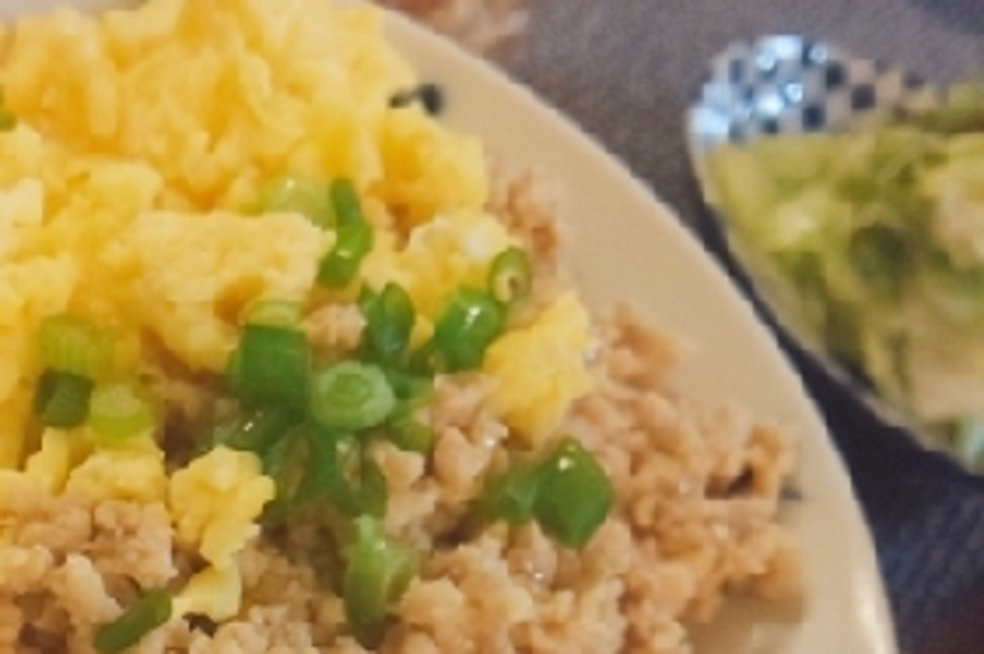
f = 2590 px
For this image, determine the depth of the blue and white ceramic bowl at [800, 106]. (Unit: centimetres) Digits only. 50.0
